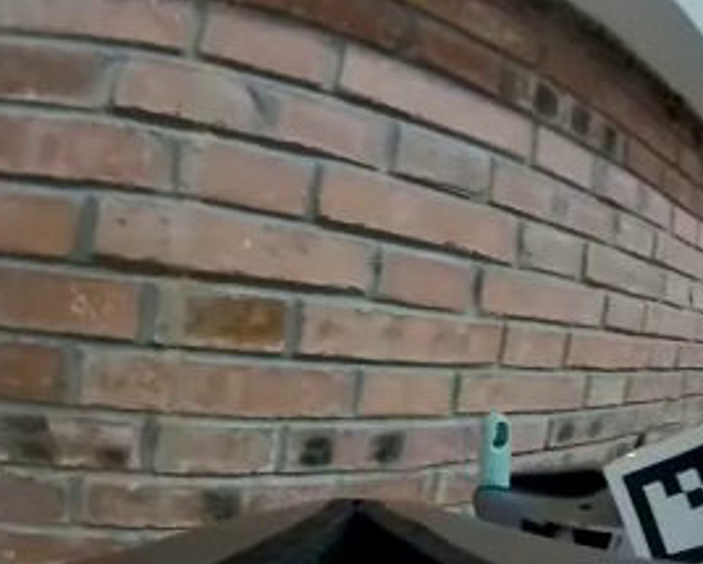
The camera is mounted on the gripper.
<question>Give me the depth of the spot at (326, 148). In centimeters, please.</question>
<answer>Approximately 33.5 cm</answer>
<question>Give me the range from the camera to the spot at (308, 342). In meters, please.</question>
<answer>Approximately 0.343 m</answer>
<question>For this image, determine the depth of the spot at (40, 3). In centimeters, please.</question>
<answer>Approximately 23.3 cm</answer>
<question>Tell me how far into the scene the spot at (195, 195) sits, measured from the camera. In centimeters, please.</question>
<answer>Approximately 29.8 cm</answer>
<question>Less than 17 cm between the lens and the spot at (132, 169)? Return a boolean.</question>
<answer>False</answer>
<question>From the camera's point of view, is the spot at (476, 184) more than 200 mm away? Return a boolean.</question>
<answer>True</answer>
